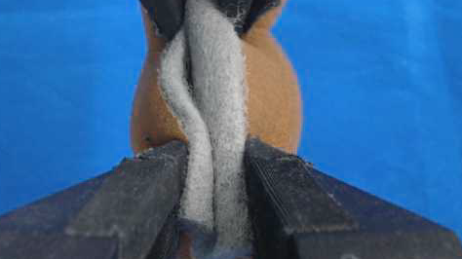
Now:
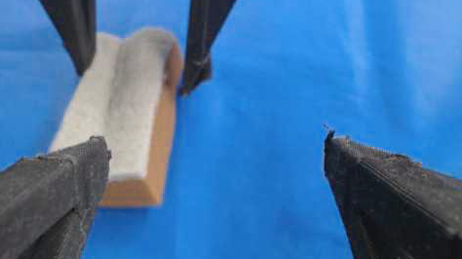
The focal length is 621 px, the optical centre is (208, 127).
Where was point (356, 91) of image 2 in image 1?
[411, 57]
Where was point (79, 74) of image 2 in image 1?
moved
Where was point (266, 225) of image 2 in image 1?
hidden
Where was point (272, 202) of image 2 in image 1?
hidden
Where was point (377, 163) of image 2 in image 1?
on the gripper
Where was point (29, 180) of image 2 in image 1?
on the gripper
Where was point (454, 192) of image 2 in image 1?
on the gripper
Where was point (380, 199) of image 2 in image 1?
on the gripper
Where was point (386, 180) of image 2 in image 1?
on the gripper
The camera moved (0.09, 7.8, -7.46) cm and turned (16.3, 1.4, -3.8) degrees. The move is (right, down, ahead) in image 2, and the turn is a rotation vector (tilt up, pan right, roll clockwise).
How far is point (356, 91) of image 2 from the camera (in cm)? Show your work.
Same point in image 1: (411, 57)
Lens distortion: small
With the camera's turn undone = (411, 57) rotated by (-16.3, -1.4, 3.8) degrees = (395, 248)
Parallax in y = 248 − 91 = 157 px
Pixels from centre = 248 − 127 = 121 px
Depth = (focal length × move down − pixels from centre × move ahead) / parallax = (621 × 7.8 − 121 × (-7.46)) / 157 = (4843.8 − (-902.66)) / 157 = 5746.46 / 157 = 36.6 cm
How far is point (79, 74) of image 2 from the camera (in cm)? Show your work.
Same point in image 1: it moved, so can't triangulate
Depth ≈ 33.9 cm
